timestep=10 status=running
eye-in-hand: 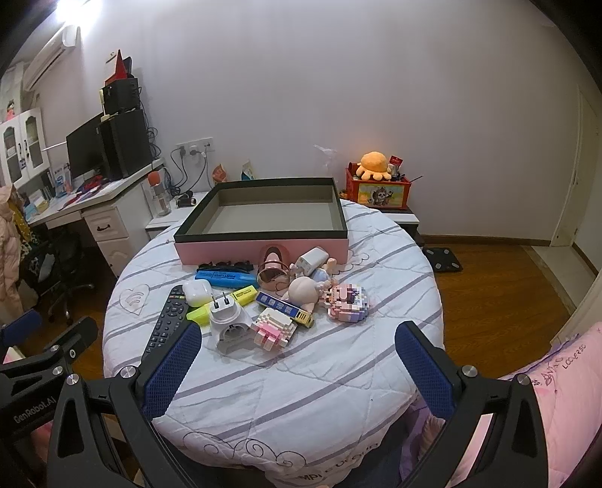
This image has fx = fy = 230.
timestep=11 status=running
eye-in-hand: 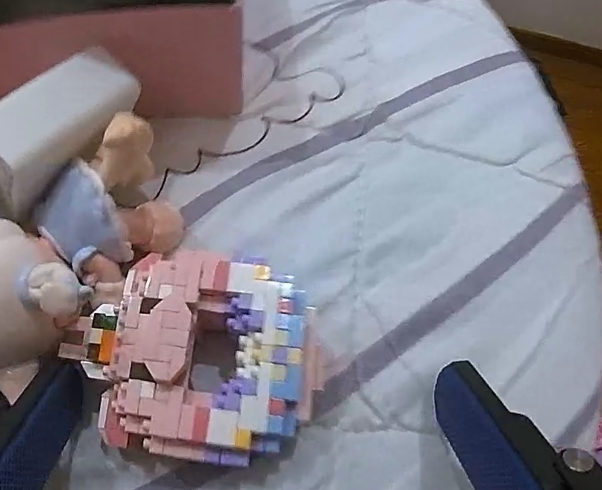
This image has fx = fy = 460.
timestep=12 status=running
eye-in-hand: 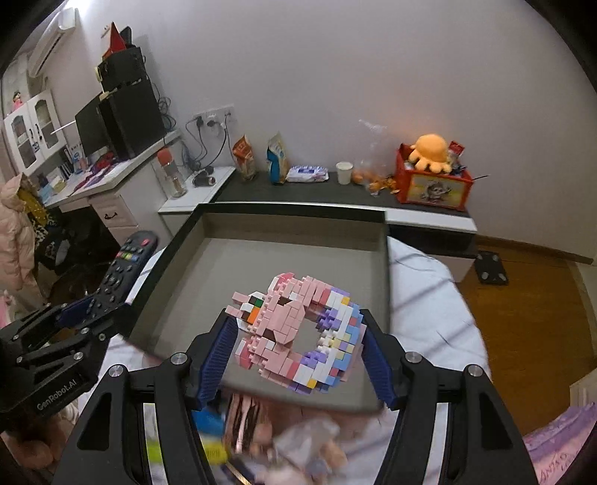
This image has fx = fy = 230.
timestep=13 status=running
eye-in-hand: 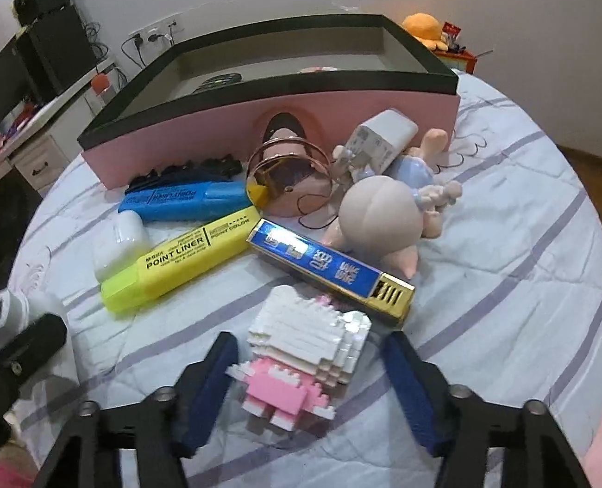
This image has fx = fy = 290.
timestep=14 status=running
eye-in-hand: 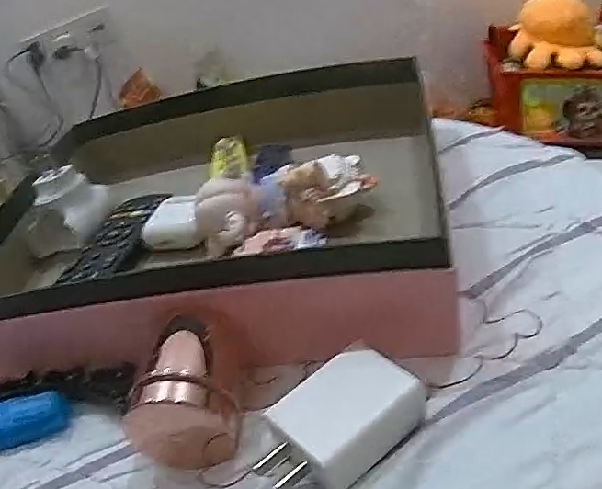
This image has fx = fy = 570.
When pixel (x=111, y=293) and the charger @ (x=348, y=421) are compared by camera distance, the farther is pixel (x=111, y=293).
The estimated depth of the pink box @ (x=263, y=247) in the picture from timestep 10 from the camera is 0.346 meters.
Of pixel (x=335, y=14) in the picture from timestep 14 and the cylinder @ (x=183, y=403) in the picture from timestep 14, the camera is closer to the cylinder @ (x=183, y=403) in the picture from timestep 14.
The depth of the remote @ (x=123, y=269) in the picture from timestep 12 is 0.146 meters.
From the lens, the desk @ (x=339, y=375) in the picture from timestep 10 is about 0.215 meters away.
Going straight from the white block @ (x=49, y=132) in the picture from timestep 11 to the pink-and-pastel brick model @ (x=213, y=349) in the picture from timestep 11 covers 0.071 meters.
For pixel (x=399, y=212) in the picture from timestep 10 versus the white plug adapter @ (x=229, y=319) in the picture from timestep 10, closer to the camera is the white plug adapter @ (x=229, y=319) in the picture from timestep 10.
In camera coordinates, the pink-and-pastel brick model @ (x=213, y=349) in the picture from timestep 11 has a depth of 0.118 meters.
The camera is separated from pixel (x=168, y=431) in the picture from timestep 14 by 0.206 meters.
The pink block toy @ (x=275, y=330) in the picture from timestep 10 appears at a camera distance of 0.236 meters.
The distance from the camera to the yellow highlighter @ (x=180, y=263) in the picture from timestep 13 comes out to 0.137 meters.
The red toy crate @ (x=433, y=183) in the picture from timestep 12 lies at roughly 0.763 meters from the camera.
